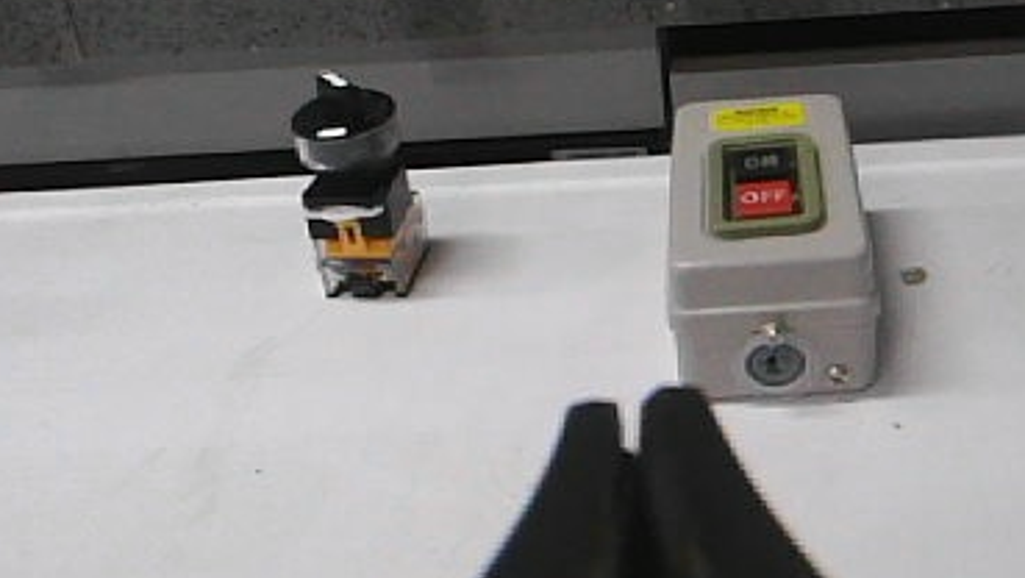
Do you know how wide the grey box is? Answer in metres. Digits only.

0.057

